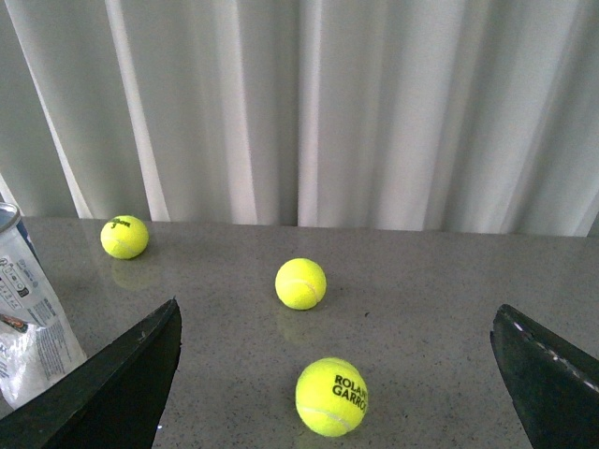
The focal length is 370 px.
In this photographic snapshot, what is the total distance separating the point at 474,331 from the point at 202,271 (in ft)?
1.31

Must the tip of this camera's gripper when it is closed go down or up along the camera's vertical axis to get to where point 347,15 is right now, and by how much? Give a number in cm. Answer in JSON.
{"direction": "up", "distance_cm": 32.5}

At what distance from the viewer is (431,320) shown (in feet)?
1.61

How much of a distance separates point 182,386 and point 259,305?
0.494 feet

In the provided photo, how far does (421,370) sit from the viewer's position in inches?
16.50

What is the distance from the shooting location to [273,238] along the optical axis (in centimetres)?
67.5

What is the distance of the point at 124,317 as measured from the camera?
49.7 cm

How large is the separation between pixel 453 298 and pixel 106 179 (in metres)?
0.65

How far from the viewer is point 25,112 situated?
0.65 metres

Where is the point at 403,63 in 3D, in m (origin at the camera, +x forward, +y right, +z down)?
(0.563, 0.158, -0.253)

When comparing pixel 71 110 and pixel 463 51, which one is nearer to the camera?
pixel 463 51

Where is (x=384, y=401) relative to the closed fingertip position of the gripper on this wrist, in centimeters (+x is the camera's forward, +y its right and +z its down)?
(28.5, 8.0, 15.7)

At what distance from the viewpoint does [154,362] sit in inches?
3.31

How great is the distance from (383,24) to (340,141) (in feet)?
0.60

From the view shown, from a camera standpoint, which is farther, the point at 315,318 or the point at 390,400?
the point at 315,318

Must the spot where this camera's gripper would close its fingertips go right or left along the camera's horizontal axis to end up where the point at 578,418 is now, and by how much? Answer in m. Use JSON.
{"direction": "right", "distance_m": 0.047}

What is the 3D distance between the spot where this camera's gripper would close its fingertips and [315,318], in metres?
0.41

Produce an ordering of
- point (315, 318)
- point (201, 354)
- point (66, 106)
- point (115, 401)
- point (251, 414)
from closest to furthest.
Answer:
point (115, 401) → point (251, 414) → point (201, 354) → point (315, 318) → point (66, 106)

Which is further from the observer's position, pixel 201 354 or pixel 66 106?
pixel 66 106

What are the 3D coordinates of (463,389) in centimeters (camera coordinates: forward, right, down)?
(39.8, 17.7, 17.3)

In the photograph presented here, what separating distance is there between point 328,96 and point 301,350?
0.37m

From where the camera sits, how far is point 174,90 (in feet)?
2.00

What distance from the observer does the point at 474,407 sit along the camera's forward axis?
379 millimetres

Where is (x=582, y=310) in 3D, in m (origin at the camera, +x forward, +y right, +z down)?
(0.512, 0.392, 0.112)

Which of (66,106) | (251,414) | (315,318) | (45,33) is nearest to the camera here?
(251,414)

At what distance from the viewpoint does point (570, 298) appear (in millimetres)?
531

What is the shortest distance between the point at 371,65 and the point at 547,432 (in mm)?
582
